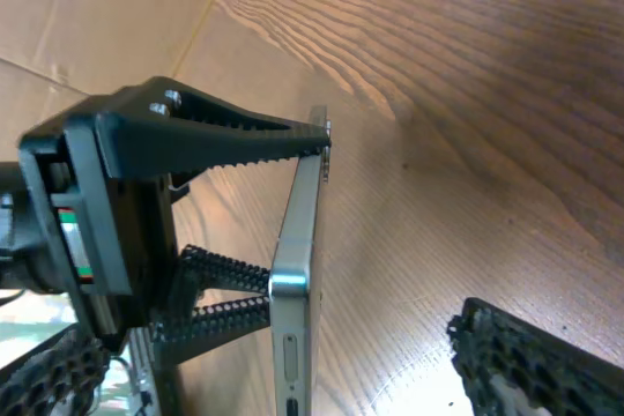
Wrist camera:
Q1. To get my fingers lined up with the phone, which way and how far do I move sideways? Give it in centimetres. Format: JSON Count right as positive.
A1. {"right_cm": 0.7}

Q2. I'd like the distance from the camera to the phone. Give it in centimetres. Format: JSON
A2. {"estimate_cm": 7.7}

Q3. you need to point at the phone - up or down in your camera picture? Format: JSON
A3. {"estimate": "up"}

